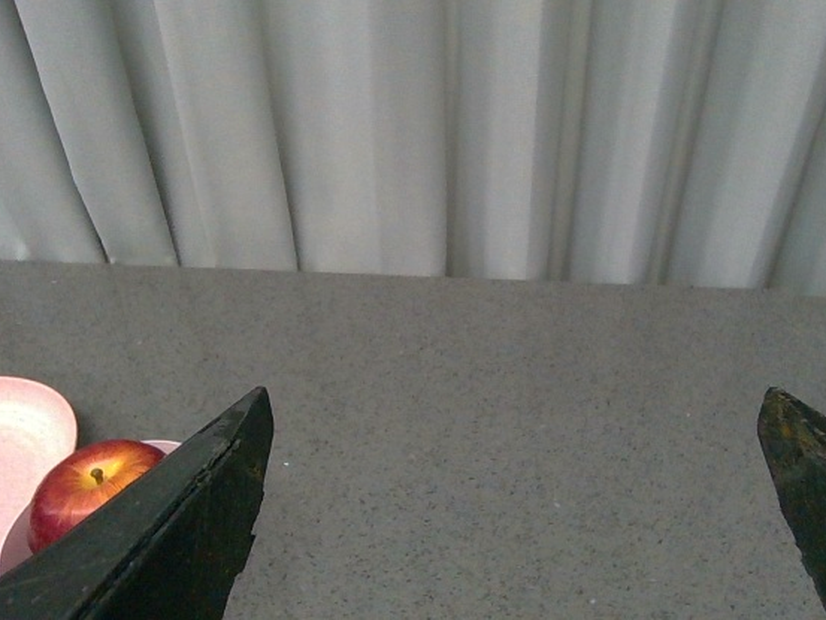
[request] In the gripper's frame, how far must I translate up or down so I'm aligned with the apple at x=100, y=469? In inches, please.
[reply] 7.6 in down
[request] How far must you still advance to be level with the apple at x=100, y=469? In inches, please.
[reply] 6.0 in
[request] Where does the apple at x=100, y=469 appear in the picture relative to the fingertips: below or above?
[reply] below
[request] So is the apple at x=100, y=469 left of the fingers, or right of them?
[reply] left
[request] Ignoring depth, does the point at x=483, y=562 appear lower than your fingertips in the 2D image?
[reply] yes
